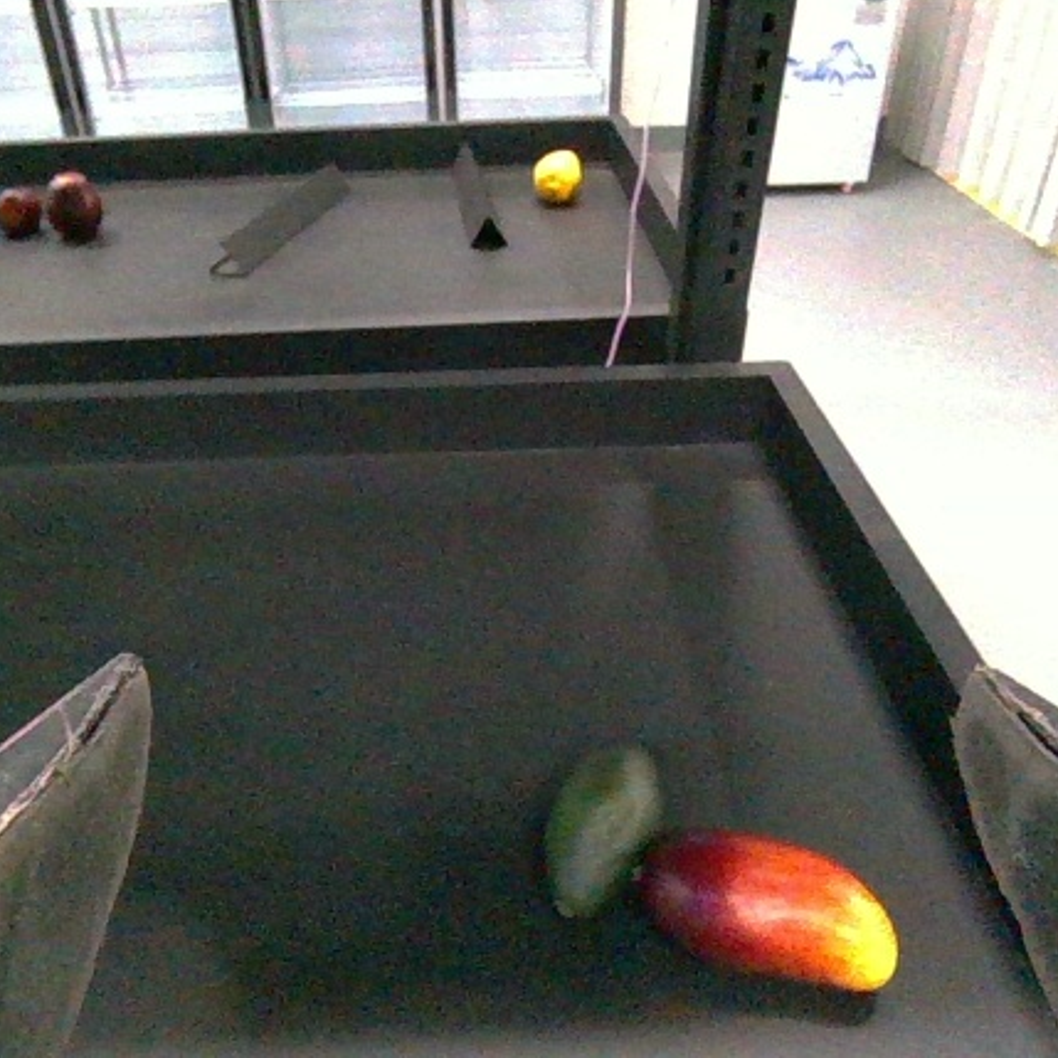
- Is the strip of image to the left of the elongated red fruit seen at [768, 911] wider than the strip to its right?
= yes
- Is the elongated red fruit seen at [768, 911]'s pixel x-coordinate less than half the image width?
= no
